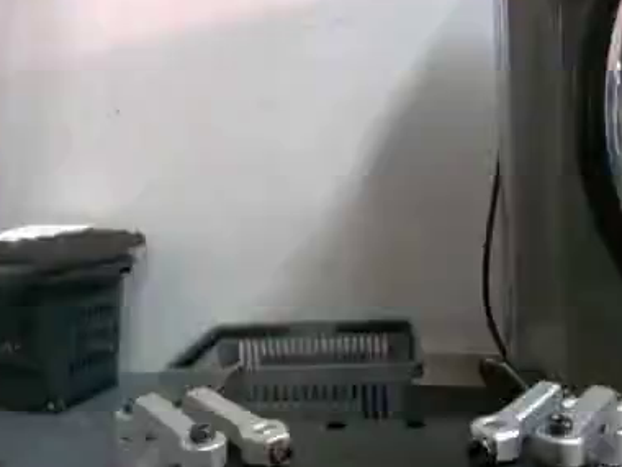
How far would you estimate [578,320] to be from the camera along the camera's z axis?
494 millimetres

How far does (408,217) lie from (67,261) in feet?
2.659

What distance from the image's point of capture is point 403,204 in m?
1.312

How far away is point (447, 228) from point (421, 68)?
1.251 feet

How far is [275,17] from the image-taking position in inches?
53.81

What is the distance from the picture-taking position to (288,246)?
1430 millimetres

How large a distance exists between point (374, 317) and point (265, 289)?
0.304 m

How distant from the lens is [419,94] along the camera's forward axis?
4.155ft

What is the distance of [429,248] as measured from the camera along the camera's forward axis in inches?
51.36

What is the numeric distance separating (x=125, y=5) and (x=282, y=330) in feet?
3.303

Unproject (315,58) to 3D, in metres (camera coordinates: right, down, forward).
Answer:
(0.013, -0.431, 1.345)

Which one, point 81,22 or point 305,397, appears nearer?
point 305,397

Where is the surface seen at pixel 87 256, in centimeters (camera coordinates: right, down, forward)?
(-53.7, 5.6, 133.7)

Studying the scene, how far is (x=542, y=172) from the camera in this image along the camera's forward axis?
50.4cm

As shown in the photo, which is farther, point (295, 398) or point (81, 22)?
point (81, 22)

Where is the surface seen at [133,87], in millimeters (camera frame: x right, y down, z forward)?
(-487, -401, 1532)

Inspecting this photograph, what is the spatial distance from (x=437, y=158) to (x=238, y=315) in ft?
2.253

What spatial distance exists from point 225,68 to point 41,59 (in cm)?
59.7

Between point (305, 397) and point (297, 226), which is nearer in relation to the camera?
point (305, 397)

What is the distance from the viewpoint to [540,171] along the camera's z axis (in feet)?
1.660

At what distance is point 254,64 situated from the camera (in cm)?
140.1
